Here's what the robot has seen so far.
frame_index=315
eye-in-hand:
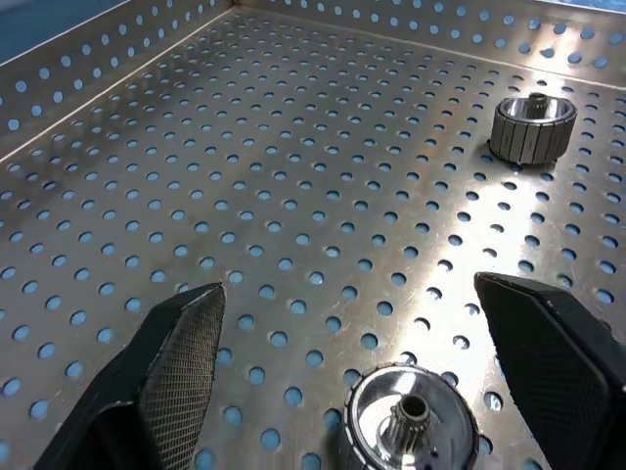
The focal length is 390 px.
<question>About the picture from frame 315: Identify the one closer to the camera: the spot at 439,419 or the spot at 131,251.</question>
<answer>the spot at 439,419</answer>
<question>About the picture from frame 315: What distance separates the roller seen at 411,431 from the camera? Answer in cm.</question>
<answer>12.1 centimetres</answer>
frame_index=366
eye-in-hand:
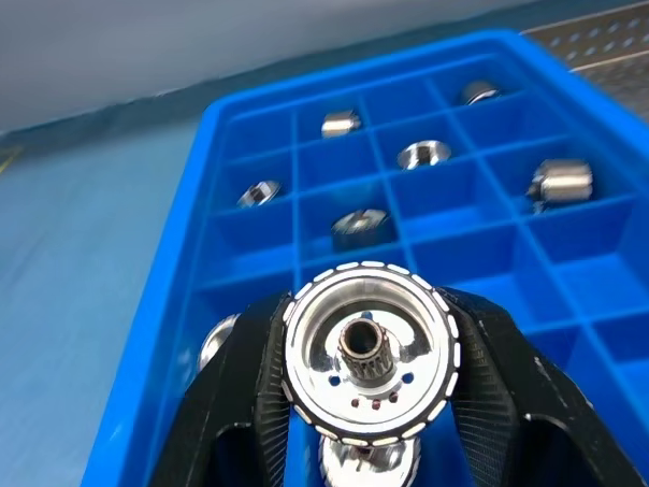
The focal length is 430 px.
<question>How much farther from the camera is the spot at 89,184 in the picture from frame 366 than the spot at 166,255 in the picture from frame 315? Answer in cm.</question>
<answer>18.5 centimetres</answer>
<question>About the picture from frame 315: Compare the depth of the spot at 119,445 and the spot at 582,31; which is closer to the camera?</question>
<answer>the spot at 119,445</answer>
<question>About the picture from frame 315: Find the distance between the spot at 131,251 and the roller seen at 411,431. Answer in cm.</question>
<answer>15.1 centimetres</answer>
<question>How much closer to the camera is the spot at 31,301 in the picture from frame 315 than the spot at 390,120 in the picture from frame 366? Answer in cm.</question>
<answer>10.4 centimetres</answer>
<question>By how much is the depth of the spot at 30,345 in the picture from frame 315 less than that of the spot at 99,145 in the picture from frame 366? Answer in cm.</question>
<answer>26.1 centimetres</answer>
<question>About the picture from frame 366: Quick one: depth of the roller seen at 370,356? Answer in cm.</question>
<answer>7.8 centimetres</answer>
